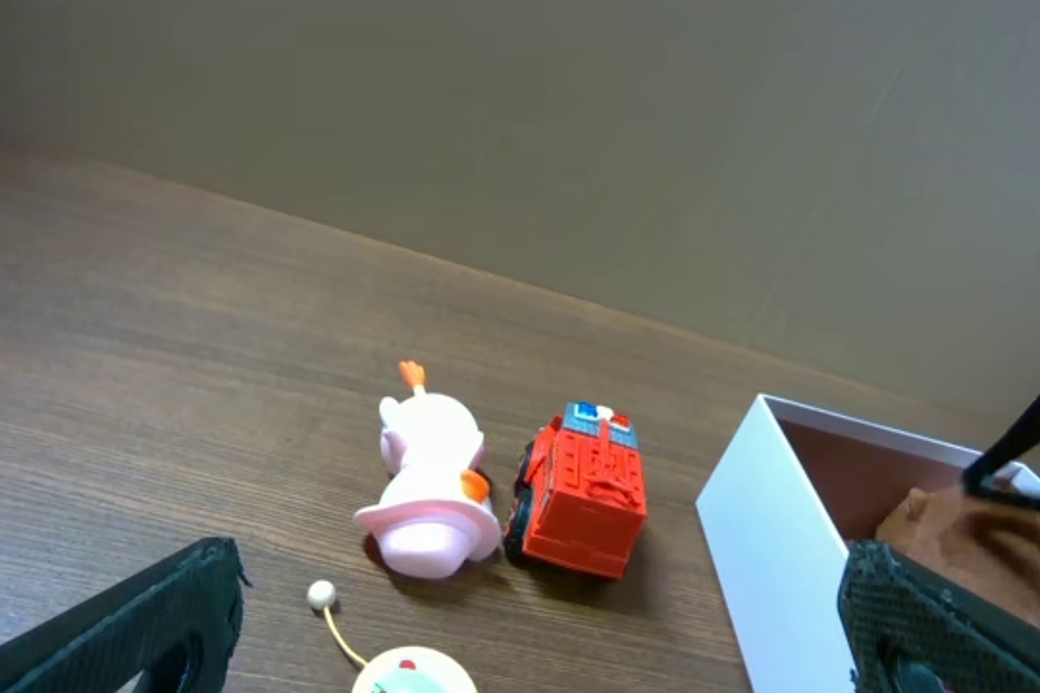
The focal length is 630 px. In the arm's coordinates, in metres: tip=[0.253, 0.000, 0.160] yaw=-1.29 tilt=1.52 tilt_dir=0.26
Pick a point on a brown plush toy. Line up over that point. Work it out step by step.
Brown plush toy: pixel (994, 547)
Spot straight below the gripper: below the picture
Offset right in the picture ≈ 0.287 m
Offset up in the picture ≈ 0.173 m
Picture right, in the arm's axes = (cos(yaw), sin(yaw)) = (cos(-1.29), sin(-1.29)) = (0.277, -0.961)
Picture up, in the arm's axes = (-sin(yaw), cos(yaw)) = (0.961, 0.277)
Move = offset right × picture right + offset up × picture up = 0.287 × (0.277, -0.961) + 0.173 × (0.961, 0.277) = (0.246, -0.228) m
Goal = tip + move = (0.253, 0.000) + (0.246, -0.228) = (0.499, -0.228) m
Distance to move = √(0.246² + (-0.228)²) = 0.335 m
Lined up before the move (within 0.02 m)? 0.335 ≥ 0.02, so no
